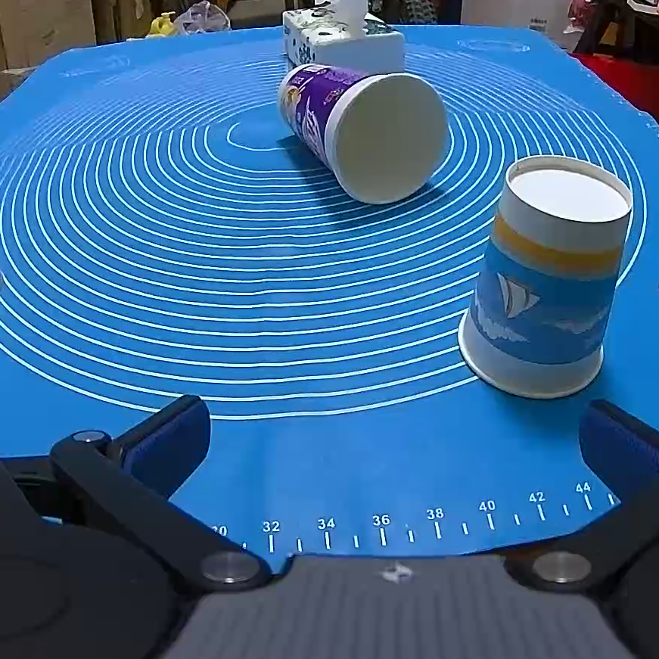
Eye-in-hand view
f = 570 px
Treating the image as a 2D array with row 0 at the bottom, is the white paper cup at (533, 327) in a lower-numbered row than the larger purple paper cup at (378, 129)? yes
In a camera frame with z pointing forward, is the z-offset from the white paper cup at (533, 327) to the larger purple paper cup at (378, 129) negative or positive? positive
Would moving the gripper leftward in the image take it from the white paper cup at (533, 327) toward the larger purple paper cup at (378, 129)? yes
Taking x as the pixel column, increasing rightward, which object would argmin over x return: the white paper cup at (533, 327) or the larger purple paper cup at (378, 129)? the larger purple paper cup
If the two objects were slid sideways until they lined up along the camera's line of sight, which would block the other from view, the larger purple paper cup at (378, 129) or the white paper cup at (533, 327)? the white paper cup
